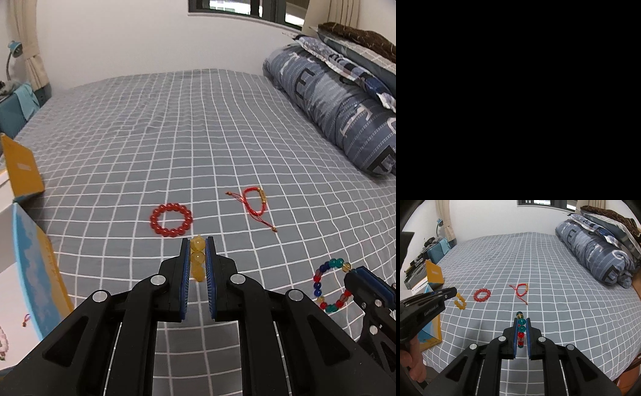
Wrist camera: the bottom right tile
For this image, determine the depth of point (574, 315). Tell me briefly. Looks like 0.281 metres.
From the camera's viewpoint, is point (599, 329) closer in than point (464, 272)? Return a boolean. true
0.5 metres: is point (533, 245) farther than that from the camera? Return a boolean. true
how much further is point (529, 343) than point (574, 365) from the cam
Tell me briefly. My estimate is 0.030 metres.
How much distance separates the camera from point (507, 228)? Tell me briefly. I'd say 0.891 metres.
